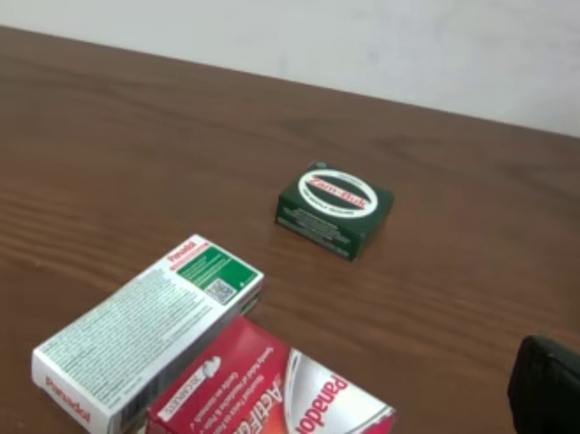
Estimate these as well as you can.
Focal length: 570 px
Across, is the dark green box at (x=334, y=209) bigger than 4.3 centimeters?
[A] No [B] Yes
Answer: B
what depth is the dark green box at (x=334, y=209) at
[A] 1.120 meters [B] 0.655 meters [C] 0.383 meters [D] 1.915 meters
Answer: C
